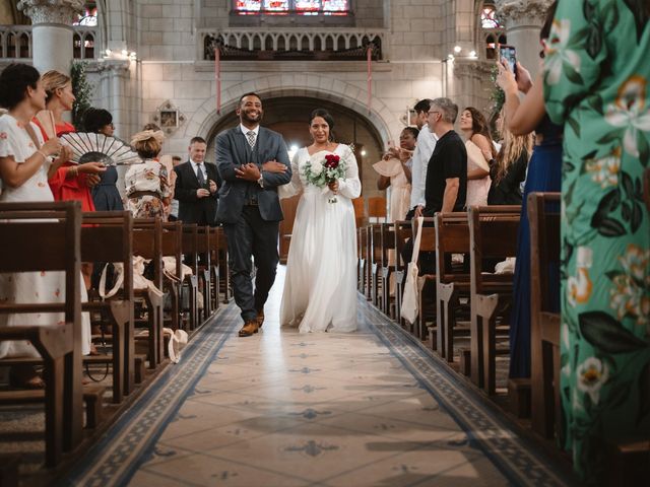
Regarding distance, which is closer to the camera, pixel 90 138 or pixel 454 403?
pixel 454 403

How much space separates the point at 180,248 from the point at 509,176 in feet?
8.39

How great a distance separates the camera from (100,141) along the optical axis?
4.96 metres

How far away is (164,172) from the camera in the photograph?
275 inches

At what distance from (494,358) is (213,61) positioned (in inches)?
606

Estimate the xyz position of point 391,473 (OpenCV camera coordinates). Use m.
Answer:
(0.22, 0.78, 2.66)

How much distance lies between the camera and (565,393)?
7.98 ft

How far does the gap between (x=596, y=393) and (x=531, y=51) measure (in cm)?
1092

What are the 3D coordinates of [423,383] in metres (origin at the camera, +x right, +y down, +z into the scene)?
(0.54, 0.77, 4.33)

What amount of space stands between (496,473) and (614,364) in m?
0.64

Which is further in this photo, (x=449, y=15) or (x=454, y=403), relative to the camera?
(x=449, y=15)

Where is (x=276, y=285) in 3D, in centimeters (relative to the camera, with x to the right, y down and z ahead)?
(-83, 73, 1356)

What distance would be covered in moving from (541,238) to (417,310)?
3.03 metres

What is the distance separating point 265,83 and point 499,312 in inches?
600

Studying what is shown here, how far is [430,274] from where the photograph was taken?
6.04 meters

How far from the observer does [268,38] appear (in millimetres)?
18891

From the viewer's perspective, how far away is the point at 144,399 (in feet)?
13.0

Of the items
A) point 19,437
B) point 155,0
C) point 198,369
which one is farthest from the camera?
point 155,0

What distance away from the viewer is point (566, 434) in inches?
105

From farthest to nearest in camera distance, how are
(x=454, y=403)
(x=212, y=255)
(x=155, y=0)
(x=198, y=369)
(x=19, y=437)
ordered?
(x=155, y=0), (x=212, y=255), (x=198, y=369), (x=454, y=403), (x=19, y=437)

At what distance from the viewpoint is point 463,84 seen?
58.9 feet

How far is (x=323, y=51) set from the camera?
60.4 ft

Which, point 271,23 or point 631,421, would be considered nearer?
point 631,421
